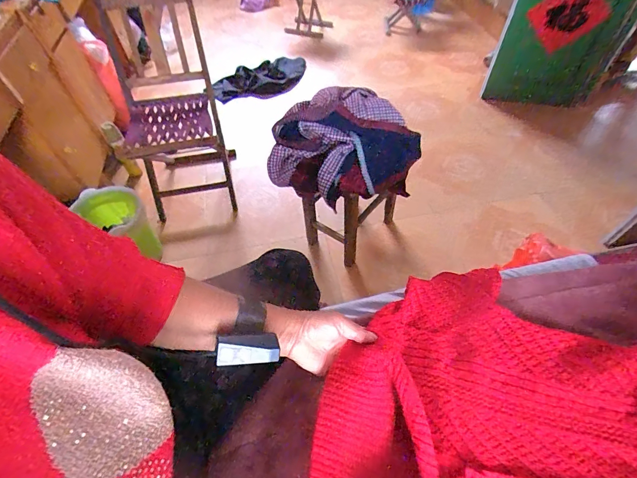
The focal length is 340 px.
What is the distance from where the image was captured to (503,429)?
1.552ft

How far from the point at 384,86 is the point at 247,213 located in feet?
4.876

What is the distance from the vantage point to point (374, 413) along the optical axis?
1.428ft

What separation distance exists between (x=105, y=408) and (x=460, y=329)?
0.482 metres

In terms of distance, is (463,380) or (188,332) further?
(463,380)

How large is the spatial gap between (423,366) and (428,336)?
0.051 meters

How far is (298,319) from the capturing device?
1.478 feet

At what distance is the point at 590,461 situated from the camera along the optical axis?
0.452 meters

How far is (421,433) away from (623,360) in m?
0.335

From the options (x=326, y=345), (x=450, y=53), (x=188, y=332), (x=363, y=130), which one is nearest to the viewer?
(x=188, y=332)

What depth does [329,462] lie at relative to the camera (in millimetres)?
384

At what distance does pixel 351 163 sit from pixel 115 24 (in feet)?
5.391

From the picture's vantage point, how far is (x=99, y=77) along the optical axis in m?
1.586

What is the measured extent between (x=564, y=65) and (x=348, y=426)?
7.461ft

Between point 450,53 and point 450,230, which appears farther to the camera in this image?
point 450,53

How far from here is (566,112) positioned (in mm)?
2049

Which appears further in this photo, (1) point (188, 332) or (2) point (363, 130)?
(2) point (363, 130)

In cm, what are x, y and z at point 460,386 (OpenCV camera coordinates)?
(20.4, 21.2, 49.3)

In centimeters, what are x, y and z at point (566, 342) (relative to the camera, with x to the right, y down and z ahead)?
(38.2, 16.0, 52.8)

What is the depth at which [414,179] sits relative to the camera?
1.652 metres

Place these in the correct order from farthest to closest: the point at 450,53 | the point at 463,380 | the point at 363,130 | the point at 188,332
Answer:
the point at 450,53 > the point at 363,130 > the point at 463,380 > the point at 188,332

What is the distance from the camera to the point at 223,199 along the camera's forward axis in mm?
1608

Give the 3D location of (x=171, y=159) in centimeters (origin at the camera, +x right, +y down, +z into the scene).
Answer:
(-72.6, -39.1, 169.2)
